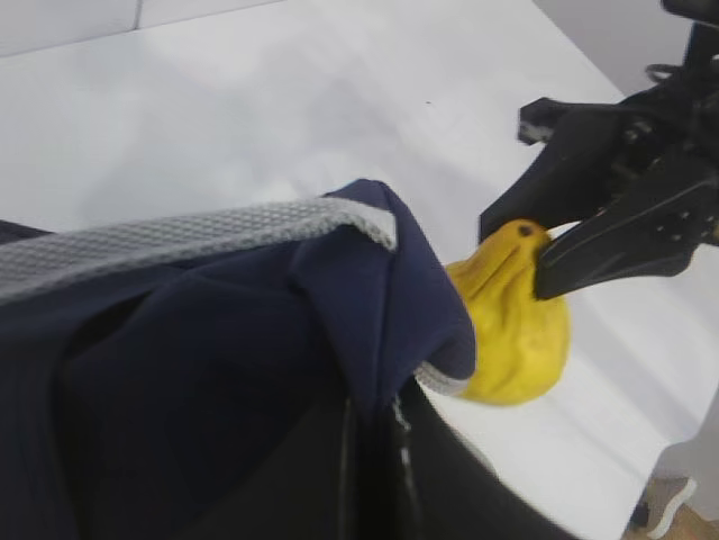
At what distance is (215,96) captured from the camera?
1.592ft

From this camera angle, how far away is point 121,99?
43.3 centimetres

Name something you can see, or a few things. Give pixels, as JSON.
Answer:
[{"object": "pear", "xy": [512, 333]}]

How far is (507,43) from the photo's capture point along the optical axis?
2.600 feet

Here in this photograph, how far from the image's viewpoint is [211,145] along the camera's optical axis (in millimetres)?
454

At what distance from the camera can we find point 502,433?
1.442 feet

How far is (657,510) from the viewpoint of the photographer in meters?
1.655

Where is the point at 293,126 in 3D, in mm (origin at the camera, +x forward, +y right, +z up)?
(514, -62, 116)

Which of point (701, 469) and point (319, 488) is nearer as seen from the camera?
point (319, 488)

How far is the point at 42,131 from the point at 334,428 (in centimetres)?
38.6

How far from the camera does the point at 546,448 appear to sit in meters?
0.454

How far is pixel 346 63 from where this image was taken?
601mm

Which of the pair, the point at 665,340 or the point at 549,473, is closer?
the point at 549,473

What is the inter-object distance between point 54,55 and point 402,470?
457 mm

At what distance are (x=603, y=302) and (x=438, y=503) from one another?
58.0 centimetres

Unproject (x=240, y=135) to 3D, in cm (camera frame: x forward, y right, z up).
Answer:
(47.6, -10.3, 10.0)

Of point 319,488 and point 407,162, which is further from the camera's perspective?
point 407,162

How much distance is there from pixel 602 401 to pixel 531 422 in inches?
3.86
